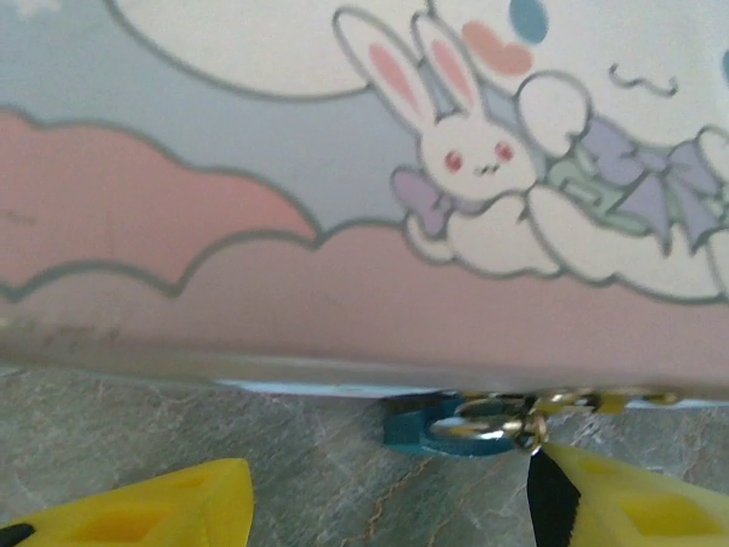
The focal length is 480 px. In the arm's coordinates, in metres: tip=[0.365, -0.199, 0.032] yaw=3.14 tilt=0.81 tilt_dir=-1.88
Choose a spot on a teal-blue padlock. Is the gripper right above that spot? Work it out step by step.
Teal-blue padlock: at (428, 427)
Spot straight below the gripper: (363, 466)
Gap right in the picture ≈ 0.008 m
Gap up in the picture ≈ 0.008 m
Picture right, in the arm's axes = (cos(yaw), sin(yaw)) = (cos(3.14), sin(3.14)) = (-1.000, 0.002)
Picture up, in the arm's axes = (-sin(yaw), cos(yaw)) = (-0.002, -1.000)
Move = gap right * picture right + gap up * picture up = 0.008 * (-1.000, 0.002) + 0.008 * (-0.002, -1.000) = (-0.008, -0.008) m
New position = tip + move = (0.365, -0.199) + (-0.008, -0.008) = (0.357, -0.207) m
Distance to move = sqrt((-0.008)^2 + (-0.008)^2) = 0.011 m
Lined up (within 0.02 m)? 0.011 < 0.02, so yes
